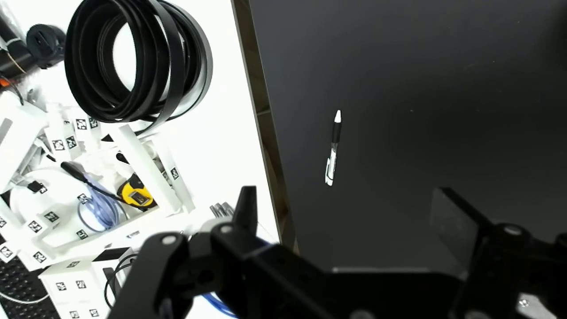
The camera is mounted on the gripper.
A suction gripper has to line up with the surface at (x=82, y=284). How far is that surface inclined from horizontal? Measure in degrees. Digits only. 1
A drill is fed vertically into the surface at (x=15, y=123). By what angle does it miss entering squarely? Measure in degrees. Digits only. 3
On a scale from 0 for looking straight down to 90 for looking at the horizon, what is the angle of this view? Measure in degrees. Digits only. 20
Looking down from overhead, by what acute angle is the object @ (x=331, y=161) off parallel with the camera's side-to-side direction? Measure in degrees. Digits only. 86
